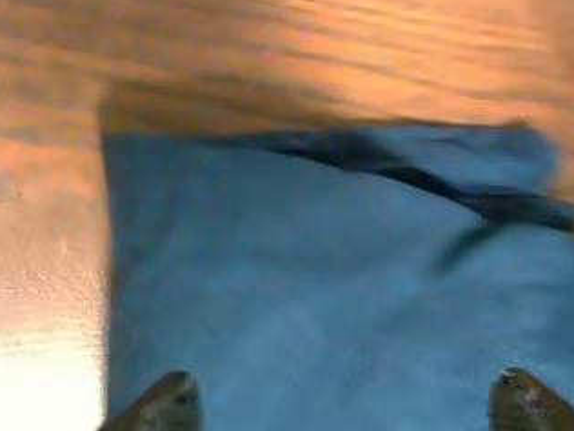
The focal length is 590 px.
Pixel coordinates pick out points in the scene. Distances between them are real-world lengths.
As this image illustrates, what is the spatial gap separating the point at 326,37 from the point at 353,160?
0.175 feet

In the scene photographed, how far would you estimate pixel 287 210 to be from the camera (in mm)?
235

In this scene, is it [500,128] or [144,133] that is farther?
[500,128]

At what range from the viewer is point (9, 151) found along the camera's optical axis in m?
0.207

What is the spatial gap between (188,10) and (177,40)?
1.3cm

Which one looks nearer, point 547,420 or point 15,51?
point 547,420

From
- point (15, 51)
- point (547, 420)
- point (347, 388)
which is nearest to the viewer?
point (547, 420)

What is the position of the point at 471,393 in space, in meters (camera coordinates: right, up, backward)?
(0.086, -0.083, -0.271)

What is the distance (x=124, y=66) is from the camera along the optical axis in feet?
0.719

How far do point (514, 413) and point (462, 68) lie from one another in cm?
22.1

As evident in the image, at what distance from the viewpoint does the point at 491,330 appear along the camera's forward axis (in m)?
0.273

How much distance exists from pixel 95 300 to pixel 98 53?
8.8cm

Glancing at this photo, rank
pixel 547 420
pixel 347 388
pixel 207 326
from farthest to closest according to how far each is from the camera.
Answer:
pixel 347 388 > pixel 207 326 > pixel 547 420

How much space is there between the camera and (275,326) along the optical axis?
237mm

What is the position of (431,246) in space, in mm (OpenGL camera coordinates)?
(64, -14, -258)

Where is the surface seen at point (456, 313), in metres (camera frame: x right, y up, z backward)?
(0.078, -0.045, -0.266)

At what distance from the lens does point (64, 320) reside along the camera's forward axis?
0.699 ft

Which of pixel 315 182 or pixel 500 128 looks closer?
pixel 315 182

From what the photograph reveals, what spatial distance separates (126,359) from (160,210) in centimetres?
5.5

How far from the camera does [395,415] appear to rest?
25.8cm

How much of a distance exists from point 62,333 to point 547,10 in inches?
10.59

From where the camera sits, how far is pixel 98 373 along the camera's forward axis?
8.54 inches

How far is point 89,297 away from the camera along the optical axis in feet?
0.708
